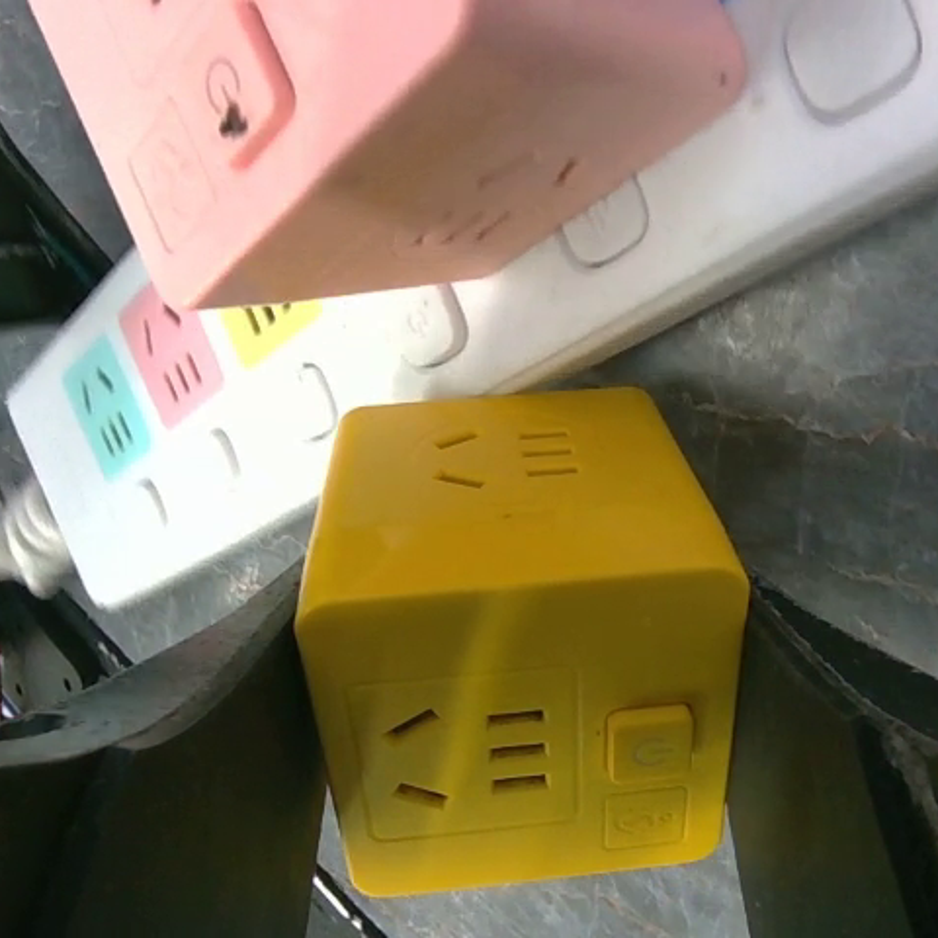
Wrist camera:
**Counting items across the picture from one side, which side, right or left, should you count from for the white power strip to be counted after the yellow cube plug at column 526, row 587?
A: right
B: left**
A

**After trading the spots of the white power strip and the yellow cube plug, which way would the white power strip have moved in the picture, right or left?
A: left
B: right**
B

**Ranked by vertical place in the image, with rank 1 nearest the top edge, which of the yellow cube plug or the white power strip has the lower-numbered rank?
A: the white power strip
B: the yellow cube plug**
A

**Moving the white power strip and the yellow cube plug only sideways so that one eclipses the other as seen from the camera, which gets eclipsed, the white power strip or the yellow cube plug?
A: the yellow cube plug
B: the white power strip**
B

